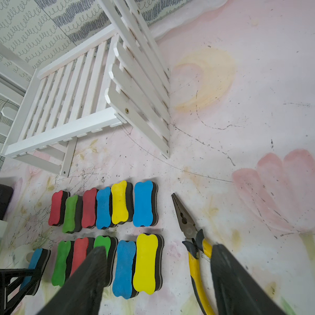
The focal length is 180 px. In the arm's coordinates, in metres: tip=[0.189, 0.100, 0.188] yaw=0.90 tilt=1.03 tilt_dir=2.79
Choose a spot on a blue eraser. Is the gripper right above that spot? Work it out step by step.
Blue eraser: pixel (34, 263)
Where the gripper would land: (219, 255)
Offset right in the picture: about -0.338 m
Offset up in the picture: about -0.014 m
Picture right, in the arm's axes = (cos(yaw), sin(yaw)) = (cos(0.90), sin(0.90)) = (0.622, 0.783)
Picture up, in the arm's axes = (-sin(yaw), cos(yaw)) = (-0.783, 0.622)
Move = offset right * picture right + offset up * picture up = -0.338 * (0.622, 0.783) + (-0.014) * (-0.783, 0.622) = (-0.199, -0.273) m
Goal = tip + move = (0.189, 0.100) + (-0.199, -0.273) = (-0.010, -0.173) m
Length of the move = sqrt((-0.199)^2 + (-0.273)^2) = 0.338 m
Lined up (within 0.02 m)? 0.338 >= 0.02, so no
